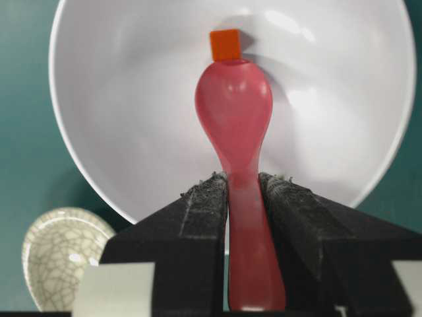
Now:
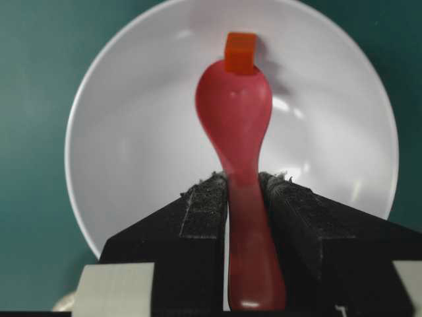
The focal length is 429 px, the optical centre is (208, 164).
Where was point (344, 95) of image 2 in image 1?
[362, 21]
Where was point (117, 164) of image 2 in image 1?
[107, 77]
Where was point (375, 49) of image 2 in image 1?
out of view
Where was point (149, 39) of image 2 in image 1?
out of view
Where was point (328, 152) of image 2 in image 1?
[336, 85]
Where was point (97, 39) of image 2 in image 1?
out of view
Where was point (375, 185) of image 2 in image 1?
[383, 122]
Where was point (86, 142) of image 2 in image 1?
[73, 48]
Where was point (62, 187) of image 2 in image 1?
[46, 101]
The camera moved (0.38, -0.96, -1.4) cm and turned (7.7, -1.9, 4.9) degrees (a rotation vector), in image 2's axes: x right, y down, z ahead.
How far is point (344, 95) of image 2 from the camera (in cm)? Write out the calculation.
Same point in image 1: (362, 21)
Lens distortion: small
Without the rotation = (362, 21) rotated by (-7.7, 1.9, -4.9) degrees = (362, 69)
Disparity in y = 69 − 95 = -26 px
Pixels from centre = 69 − 164 = -95 px
Depth = (focal length × move down − pixels from centre × move ahead) / disparity = (429 × (-0.96) − (-95) × (-1.4)) / (-26) = (-411.84 − 133) / (-26) = -544.84 / (-26) = 21.0 cm
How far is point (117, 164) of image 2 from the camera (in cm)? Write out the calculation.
Same point in image 1: (107, 77)
Lens distortion: small
Without the rotation = (107, 77) rotated by (-7.7, 1.9, -4.9) degrees = (119, 144)
Disparity in y = 144 − 164 = -20 px
Pixels from centre = 144 − 164 = -20 px
Depth = (focal length × move down − pixels from centre × move ahead) / disparity = (429 × (-0.96) − (-20) × (-1.4)) / (-20) = (-411.84 − 28) / (-20) = -439.84 / (-20) = 22.0 cm
